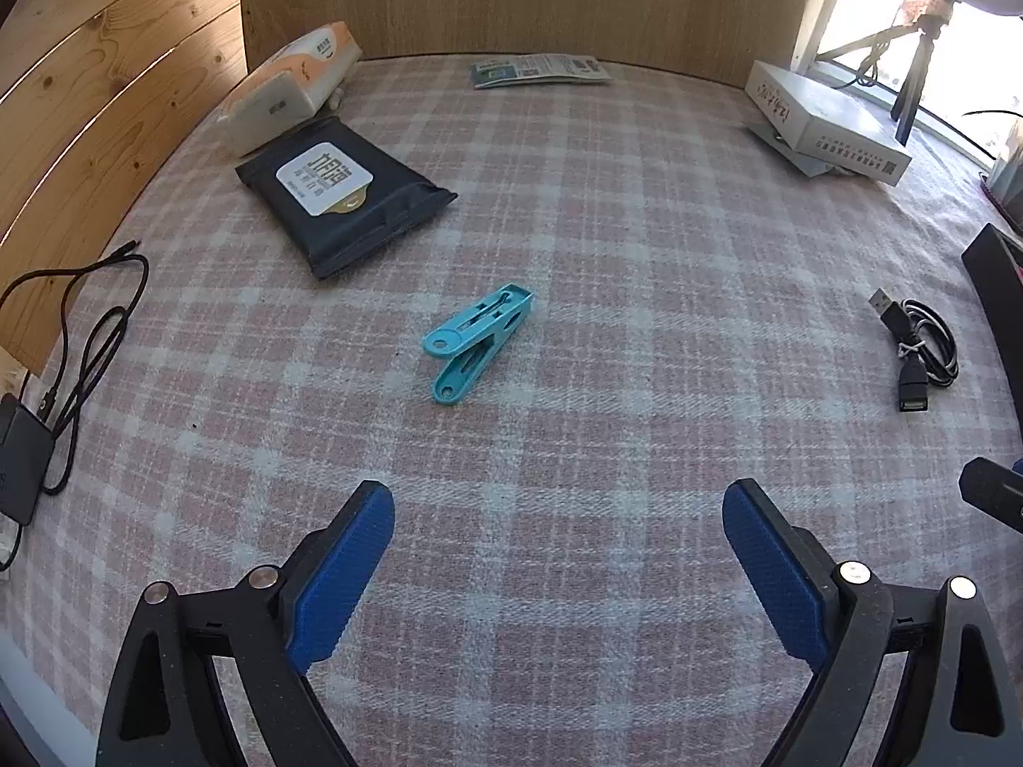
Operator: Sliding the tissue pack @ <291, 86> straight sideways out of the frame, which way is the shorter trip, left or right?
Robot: left
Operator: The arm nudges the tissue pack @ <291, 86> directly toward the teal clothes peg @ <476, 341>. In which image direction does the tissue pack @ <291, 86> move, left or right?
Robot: right
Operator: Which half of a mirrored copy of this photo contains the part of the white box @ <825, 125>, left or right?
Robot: left
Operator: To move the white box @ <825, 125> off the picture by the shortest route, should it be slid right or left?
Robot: right
